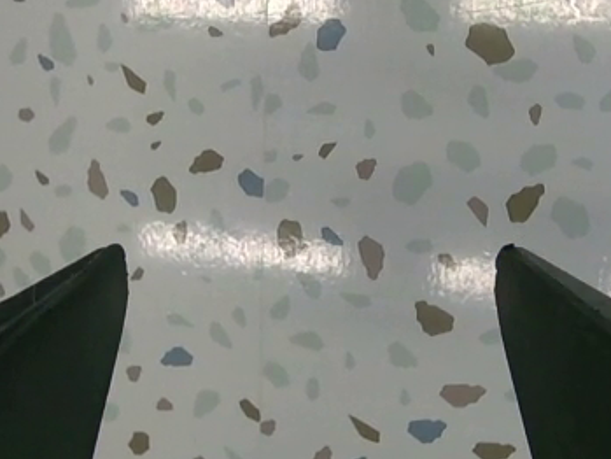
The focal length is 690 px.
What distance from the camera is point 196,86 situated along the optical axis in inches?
13.22

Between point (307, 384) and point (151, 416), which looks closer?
point (307, 384)

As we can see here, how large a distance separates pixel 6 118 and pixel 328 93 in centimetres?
18.6

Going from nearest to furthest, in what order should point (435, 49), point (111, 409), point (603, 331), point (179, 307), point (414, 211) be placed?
point (603, 331) < point (435, 49) < point (414, 211) < point (179, 307) < point (111, 409)

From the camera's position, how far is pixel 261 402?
0.366m

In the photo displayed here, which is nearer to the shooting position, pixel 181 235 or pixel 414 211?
pixel 414 211

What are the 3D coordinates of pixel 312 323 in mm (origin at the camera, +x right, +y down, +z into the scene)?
(4, 46, 346)

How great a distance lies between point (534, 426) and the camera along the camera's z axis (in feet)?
0.407

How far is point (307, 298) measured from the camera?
34.3 centimetres

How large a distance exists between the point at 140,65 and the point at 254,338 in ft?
0.493

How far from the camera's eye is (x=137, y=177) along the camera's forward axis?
35.9cm

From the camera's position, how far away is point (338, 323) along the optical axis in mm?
341

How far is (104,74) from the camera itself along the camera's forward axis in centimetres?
35.1

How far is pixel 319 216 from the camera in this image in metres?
0.331

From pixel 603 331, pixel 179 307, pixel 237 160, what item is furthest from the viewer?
pixel 179 307

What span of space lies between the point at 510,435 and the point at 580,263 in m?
0.089

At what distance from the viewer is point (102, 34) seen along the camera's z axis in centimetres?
34.6

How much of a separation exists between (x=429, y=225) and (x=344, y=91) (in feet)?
0.237

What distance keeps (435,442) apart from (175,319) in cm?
14.6

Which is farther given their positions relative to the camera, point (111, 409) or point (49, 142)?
point (111, 409)

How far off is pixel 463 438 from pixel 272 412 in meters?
0.097

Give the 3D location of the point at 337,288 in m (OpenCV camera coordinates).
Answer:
(0.015, 0.028, 0.337)

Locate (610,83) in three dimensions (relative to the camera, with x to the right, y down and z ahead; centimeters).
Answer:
(12.5, -6.0, 27.6)
